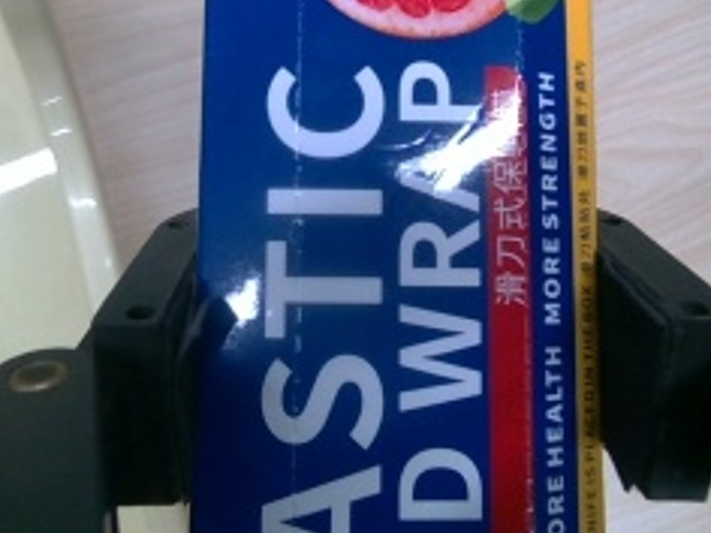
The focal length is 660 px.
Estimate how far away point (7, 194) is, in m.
0.306
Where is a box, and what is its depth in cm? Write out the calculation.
Location: (399, 450)
Opposite edges: (200, 210), (591, 210)
Apparent size = 591 - 200 = 391 px
True size: about 5.2 cm
Depth = focal length * true size / apparent size = 660 * 5.2 / 391 = 8.8 cm
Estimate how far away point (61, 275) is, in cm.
31.1
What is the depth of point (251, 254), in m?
0.083
